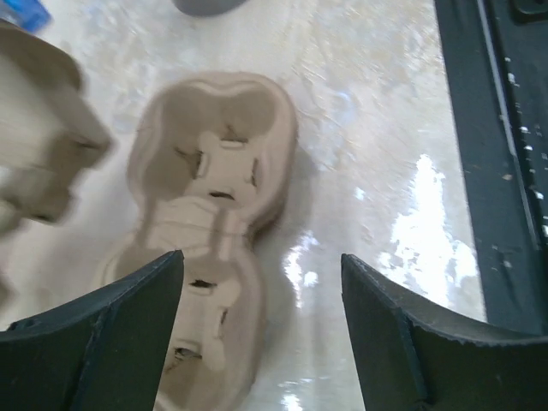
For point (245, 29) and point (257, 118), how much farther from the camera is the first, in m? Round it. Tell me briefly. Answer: Around 0.08 meters, I think.
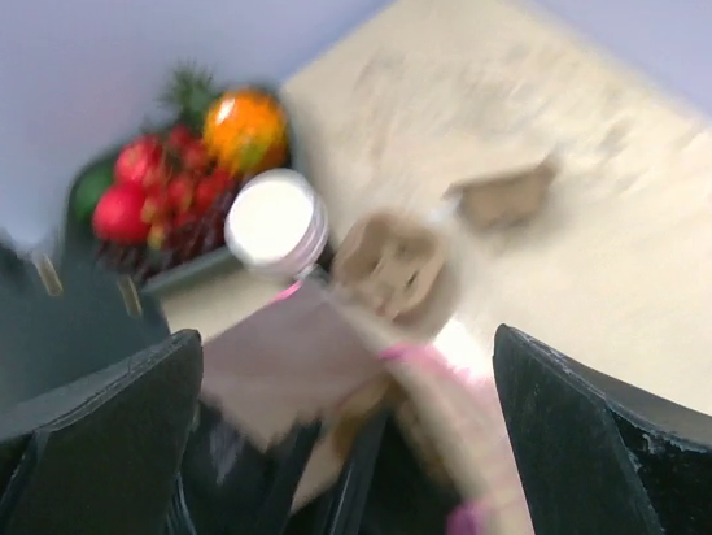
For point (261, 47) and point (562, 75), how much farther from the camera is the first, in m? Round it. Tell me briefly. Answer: Around 0.13 meters, I think.
